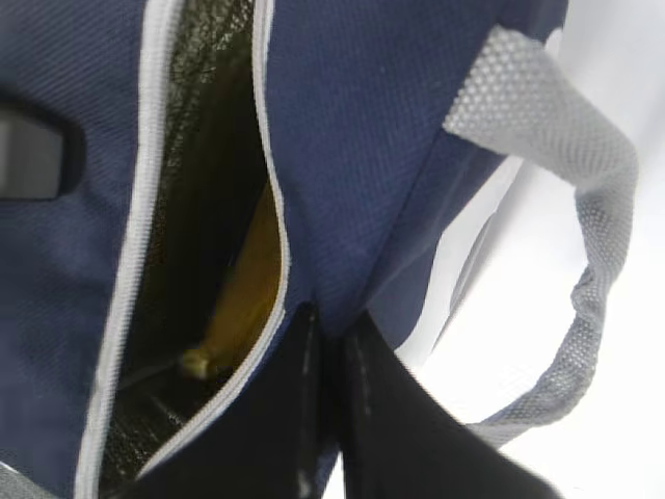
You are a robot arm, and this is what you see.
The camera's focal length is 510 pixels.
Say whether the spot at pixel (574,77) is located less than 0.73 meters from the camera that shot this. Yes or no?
yes

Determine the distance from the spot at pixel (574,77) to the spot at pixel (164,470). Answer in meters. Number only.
0.318

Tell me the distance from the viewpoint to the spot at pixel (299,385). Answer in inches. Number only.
3.3

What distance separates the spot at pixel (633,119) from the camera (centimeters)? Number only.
29.5

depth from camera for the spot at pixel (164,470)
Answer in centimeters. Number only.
6.1

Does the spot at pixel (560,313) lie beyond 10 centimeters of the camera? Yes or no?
yes

